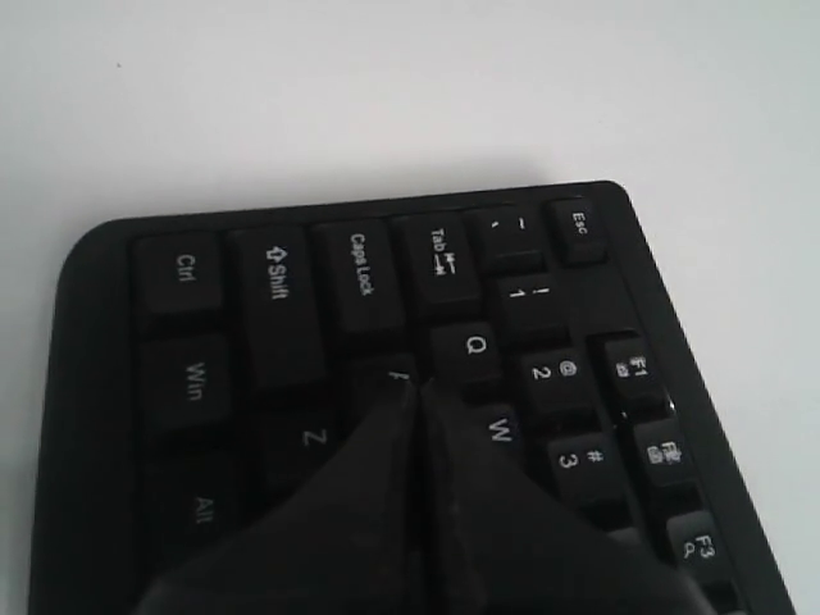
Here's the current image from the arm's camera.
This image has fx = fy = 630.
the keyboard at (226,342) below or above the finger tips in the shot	above
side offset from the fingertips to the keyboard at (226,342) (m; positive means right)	-0.038
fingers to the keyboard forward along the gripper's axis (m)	0.015
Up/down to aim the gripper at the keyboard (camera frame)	up
